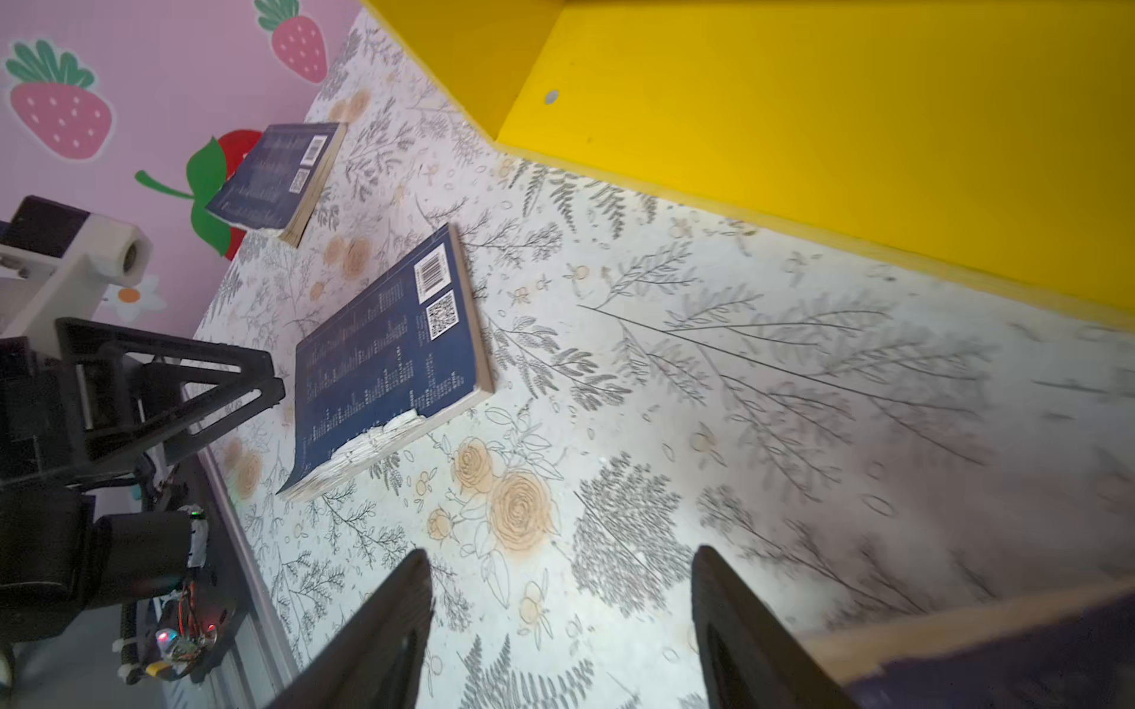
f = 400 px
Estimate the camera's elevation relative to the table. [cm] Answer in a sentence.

The lens's height over the table is 18.6 centimeters.

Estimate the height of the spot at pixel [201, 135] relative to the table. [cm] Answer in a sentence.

The spot at pixel [201, 135] is 5.9 centimeters above the table.

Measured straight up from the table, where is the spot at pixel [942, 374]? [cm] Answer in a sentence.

Measured up from the table, the spot at pixel [942, 374] is at 0.0 centimeters.

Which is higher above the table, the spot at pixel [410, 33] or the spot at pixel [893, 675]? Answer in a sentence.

The one that's higher is the spot at pixel [410, 33].

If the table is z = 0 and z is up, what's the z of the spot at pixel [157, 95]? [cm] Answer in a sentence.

The spot at pixel [157, 95] is 10.3 centimeters above the table.

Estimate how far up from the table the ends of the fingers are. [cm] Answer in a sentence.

To bring its tips level with the table, the hand must descend 9.5 centimeters.

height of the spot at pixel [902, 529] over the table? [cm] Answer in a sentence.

Measured up from the table, the spot at pixel [902, 529] is at 0.0 centimeters.

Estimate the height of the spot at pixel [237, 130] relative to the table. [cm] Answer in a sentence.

Measured up from the table, the spot at pixel [237, 130] is at 3.3 centimeters.

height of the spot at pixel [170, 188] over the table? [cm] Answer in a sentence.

The spot at pixel [170, 188] is 6.2 centimeters above the table.

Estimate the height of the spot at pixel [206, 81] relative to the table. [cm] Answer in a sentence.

Measured up from the table, the spot at pixel [206, 81] is at 7.5 centimeters.

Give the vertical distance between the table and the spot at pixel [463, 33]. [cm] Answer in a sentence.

The spot at pixel [463, 33] is 6.4 centimeters above the table.

